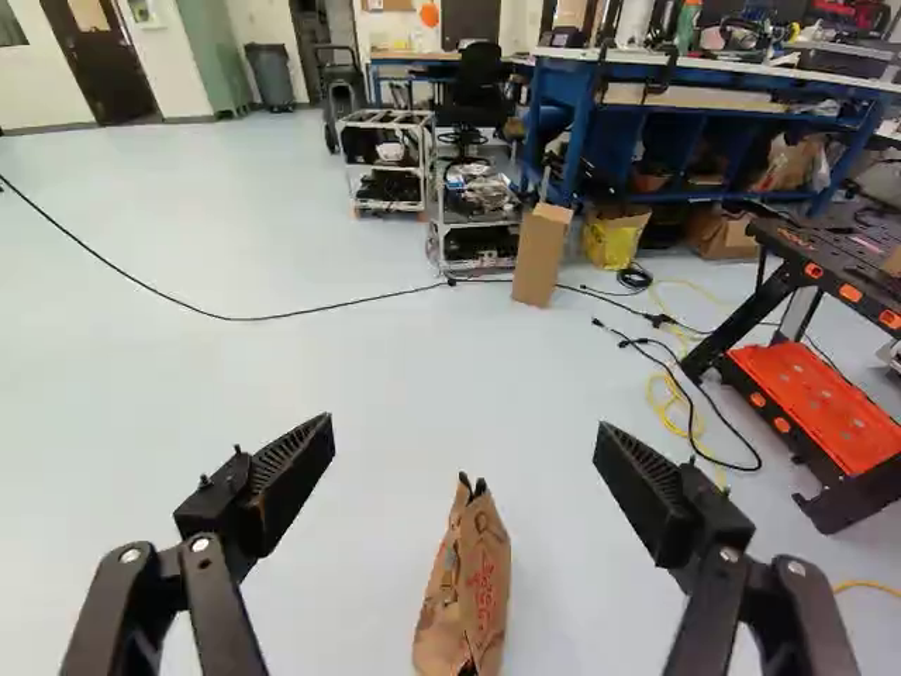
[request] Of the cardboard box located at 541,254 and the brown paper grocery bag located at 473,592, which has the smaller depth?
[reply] I'd say the brown paper grocery bag.
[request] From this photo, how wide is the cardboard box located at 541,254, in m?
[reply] About 0.202 meters across.
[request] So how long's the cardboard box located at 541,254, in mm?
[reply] 468 millimeters end to end.
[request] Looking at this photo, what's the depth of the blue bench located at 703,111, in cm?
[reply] 150.2 centimeters.
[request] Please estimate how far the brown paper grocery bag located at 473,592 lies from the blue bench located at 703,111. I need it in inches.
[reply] Approximately 82.1 inches.
